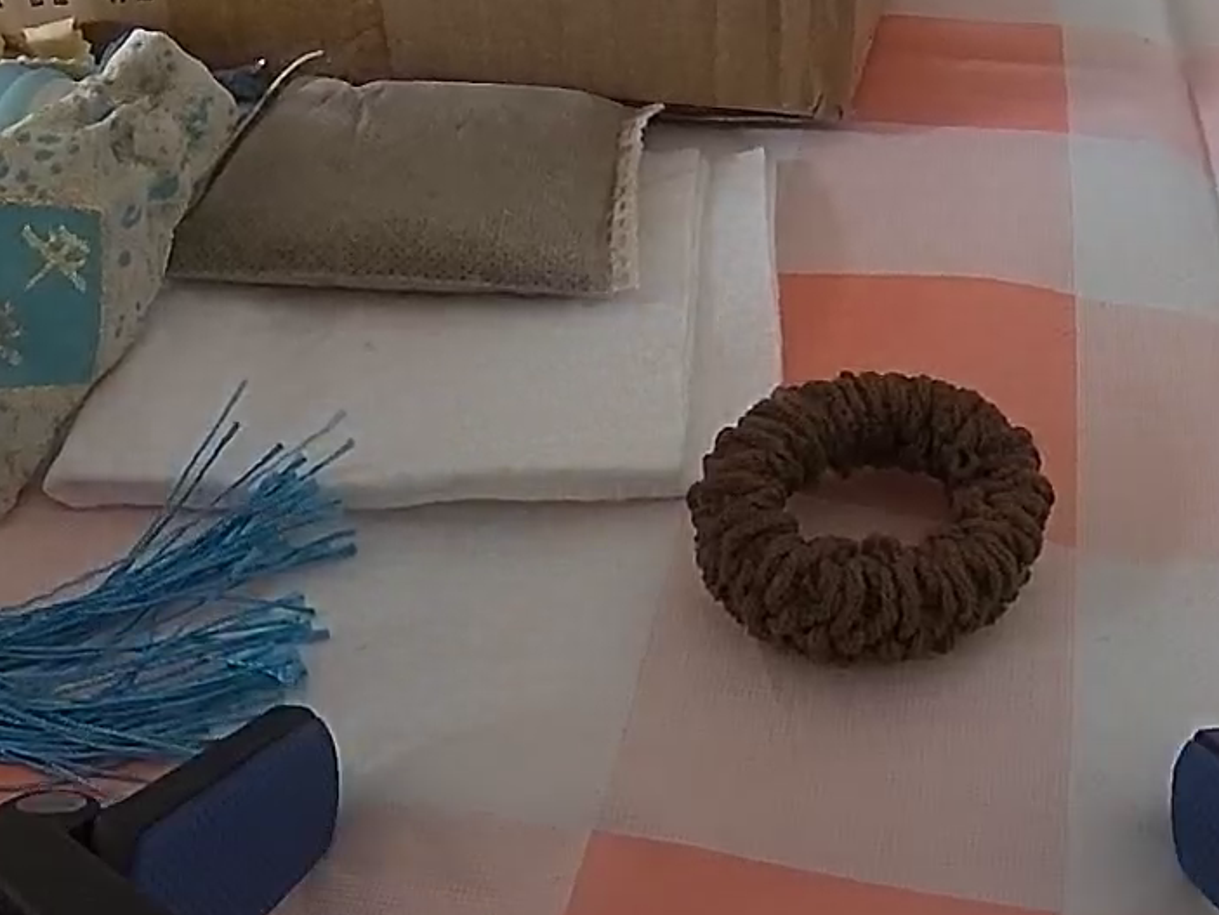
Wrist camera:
**The brown scrunchie less wide than 4 inches? Return a boolean.**
true

**At what distance from the camera does the brown scrunchie appear?**
I'd estimate 6.1 inches.

**Tell me the distance from the camera to the white cloth @ (450, 398).**
It's about 7.7 inches away.

